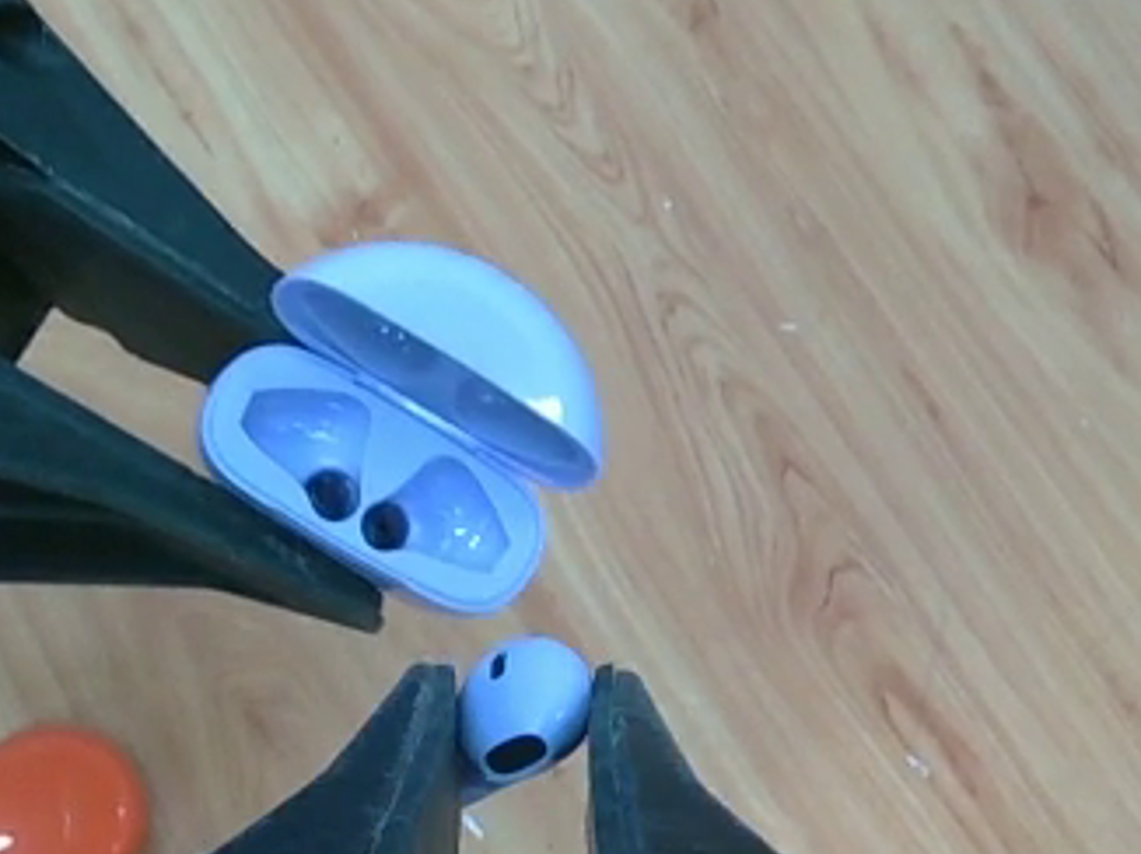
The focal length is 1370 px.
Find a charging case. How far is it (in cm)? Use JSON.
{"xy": [435, 393], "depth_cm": 17.6}
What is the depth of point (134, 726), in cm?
39.0
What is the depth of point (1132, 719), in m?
0.486
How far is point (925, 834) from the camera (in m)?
0.447
